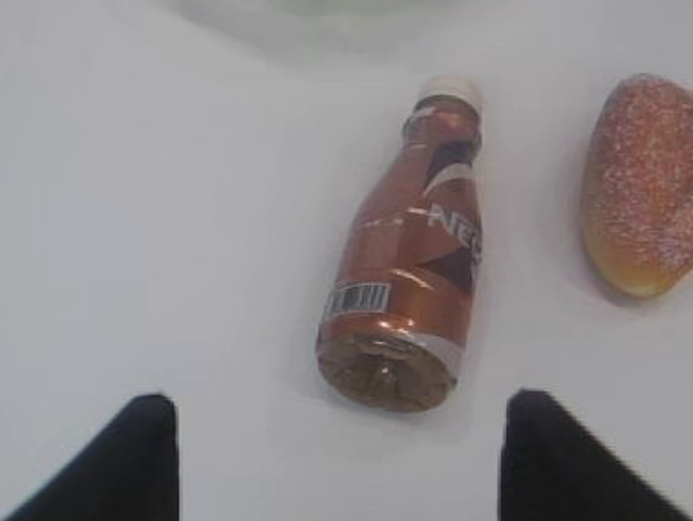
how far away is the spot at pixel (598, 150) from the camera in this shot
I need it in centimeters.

40.4cm.

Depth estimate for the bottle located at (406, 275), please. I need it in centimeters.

34.5cm.

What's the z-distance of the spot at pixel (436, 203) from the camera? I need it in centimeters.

36.8cm.

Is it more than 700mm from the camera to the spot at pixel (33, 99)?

No.

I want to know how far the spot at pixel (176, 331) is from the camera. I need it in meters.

0.393m.

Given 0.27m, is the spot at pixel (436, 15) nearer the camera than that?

No.

